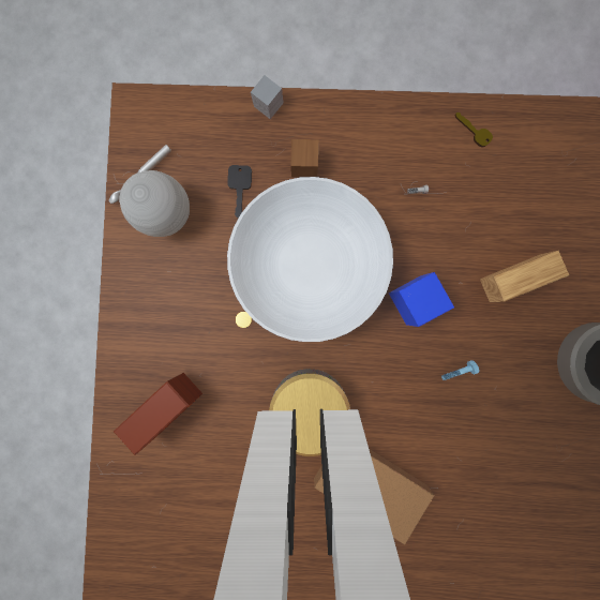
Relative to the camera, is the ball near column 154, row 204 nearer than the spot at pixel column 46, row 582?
Yep
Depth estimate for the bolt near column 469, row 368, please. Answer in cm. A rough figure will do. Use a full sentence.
In camera coordinates, the bolt near column 469, row 368 has a depth of 34 centimeters.
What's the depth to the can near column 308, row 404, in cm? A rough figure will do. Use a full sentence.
The range from the camera to the can near column 308, row 404 is 32 centimeters.
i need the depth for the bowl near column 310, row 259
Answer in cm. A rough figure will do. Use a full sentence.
The bowl near column 310, row 259 is at a depth of 35 centimeters.
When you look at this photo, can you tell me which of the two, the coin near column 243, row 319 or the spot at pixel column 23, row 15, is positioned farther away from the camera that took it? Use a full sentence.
Of the pair the coin near column 243, row 319 and the spot at pixel column 23, row 15, the one farther out is the spot at pixel column 23, row 15.
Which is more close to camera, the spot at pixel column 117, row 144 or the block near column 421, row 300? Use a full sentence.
Looking at the spot at pixel column 117, row 144 and the block near column 421, row 300, what sits nearer the lens is the block near column 421, row 300.
